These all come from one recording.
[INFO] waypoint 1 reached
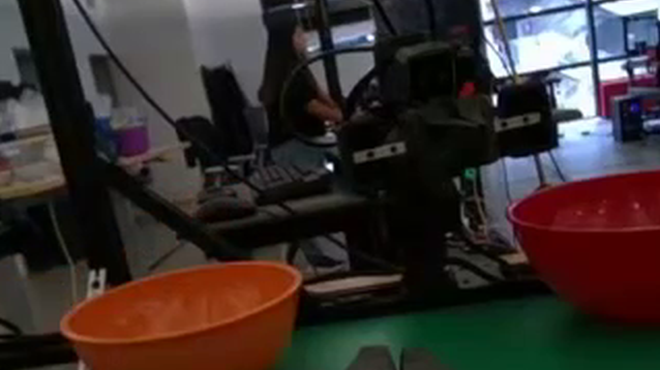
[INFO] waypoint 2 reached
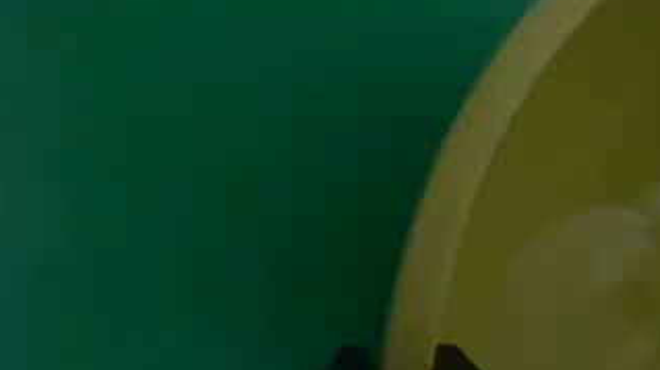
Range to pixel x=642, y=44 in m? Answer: Approx. 0.1 m.
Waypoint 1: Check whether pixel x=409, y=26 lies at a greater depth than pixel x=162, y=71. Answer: No.
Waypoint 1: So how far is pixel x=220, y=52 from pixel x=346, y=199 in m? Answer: Approx. 4.3 m.
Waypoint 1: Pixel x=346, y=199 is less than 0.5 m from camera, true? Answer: No.
